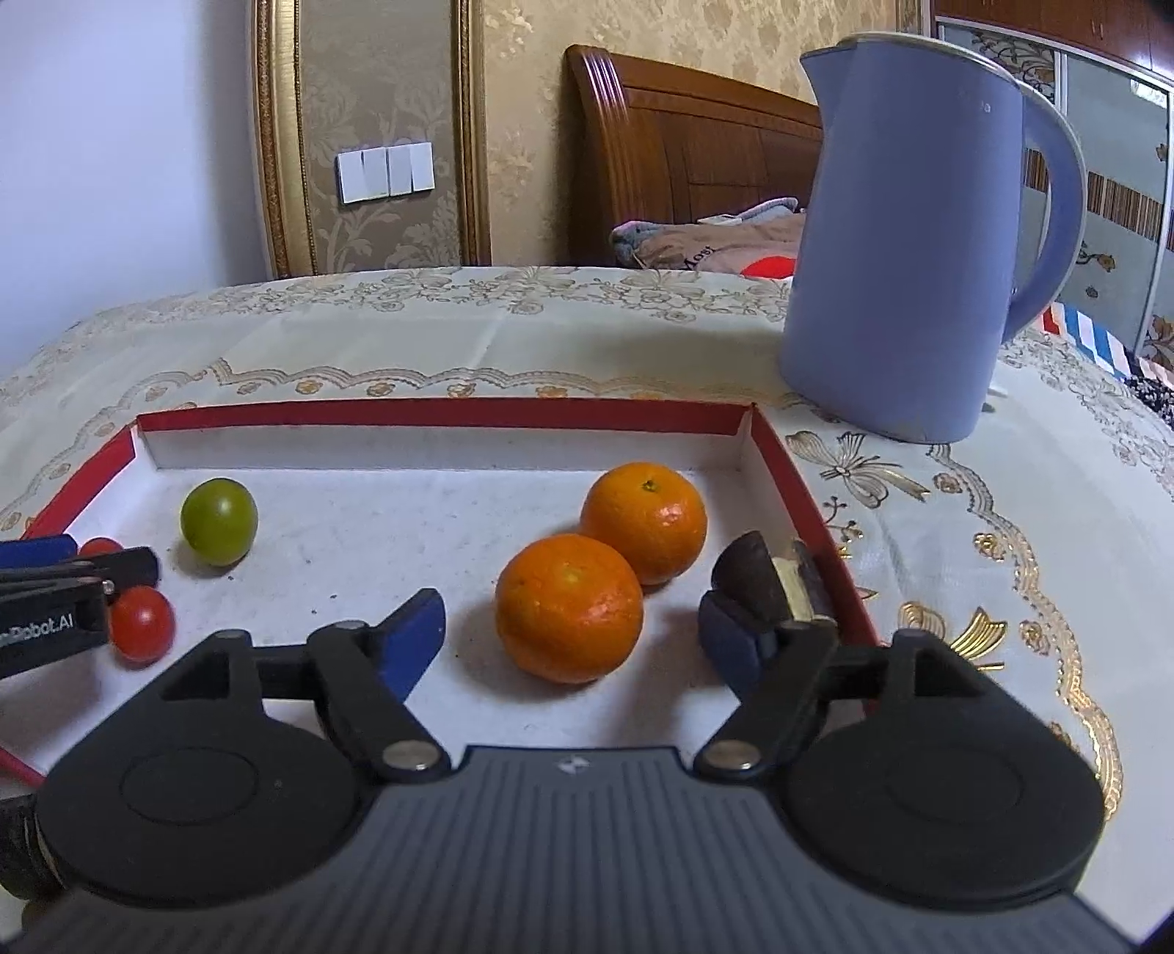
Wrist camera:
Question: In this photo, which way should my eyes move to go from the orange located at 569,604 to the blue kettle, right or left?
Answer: right

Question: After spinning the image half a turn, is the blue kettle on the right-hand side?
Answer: no

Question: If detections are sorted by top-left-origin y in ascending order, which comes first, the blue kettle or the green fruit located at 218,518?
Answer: the blue kettle

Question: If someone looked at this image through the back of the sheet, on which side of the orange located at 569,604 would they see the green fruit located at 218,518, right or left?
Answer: right

